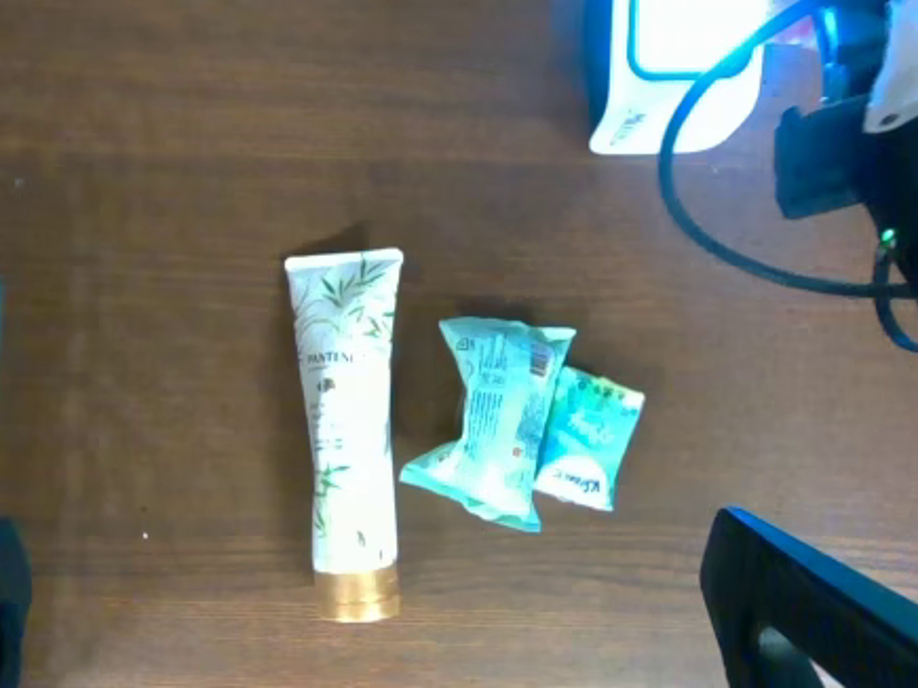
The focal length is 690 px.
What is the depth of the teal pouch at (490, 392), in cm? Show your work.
Real size ≈ 11.2 cm
Opposite edges: (469, 509), (503, 320)
Apparent size = √((503 − 469)² + (509 − 320)²) = 192 px
Depth = focal length × real size / apparent size = 690 × 11.2 / 192 = 40.2 cm
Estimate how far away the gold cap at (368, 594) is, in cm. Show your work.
Real size ≈ 4.5 cm
Opposite edges: (318, 599), (397, 592)
Apparent size = √((397 − 318)² + (599 − 592)²) = 79 px
Depth = focal length × real size / apparent size = 690 × 4.5 / 79 = 39.3 cm
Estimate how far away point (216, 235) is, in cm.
44.6
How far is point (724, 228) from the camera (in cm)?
45.3
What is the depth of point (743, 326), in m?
0.45
